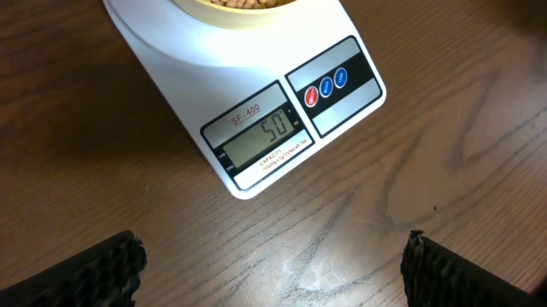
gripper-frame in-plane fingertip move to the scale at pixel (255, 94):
left by 1.4 cm; up by 2.4 cm
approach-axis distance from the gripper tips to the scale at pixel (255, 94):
12.2 cm
